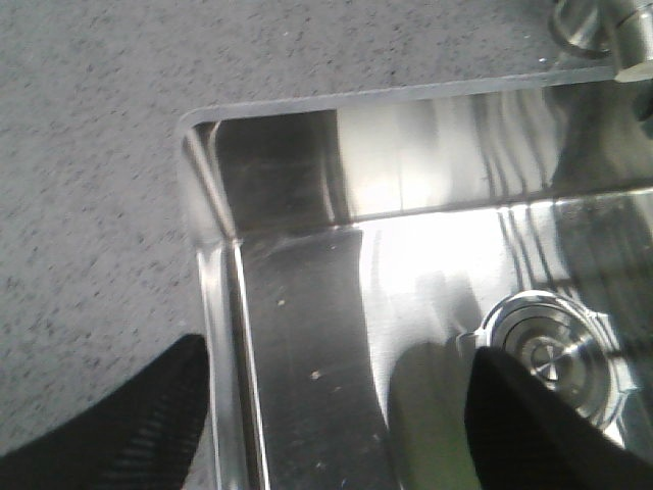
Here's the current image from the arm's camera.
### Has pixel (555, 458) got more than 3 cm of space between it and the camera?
Yes

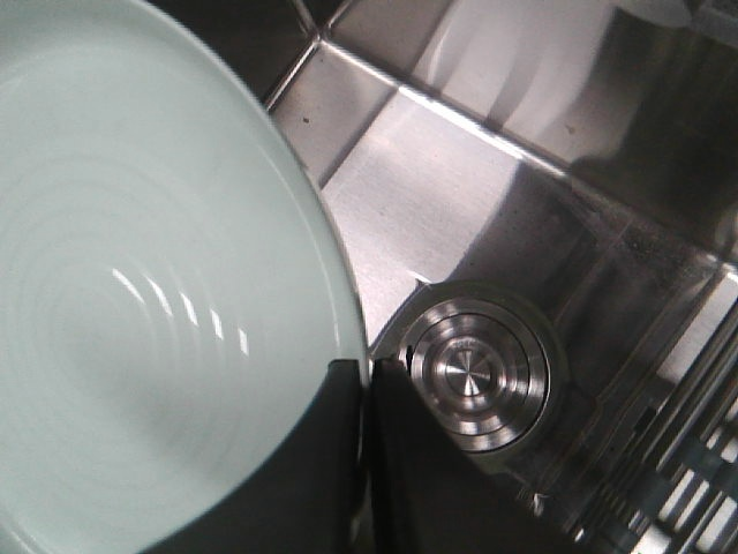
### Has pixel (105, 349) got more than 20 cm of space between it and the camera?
No

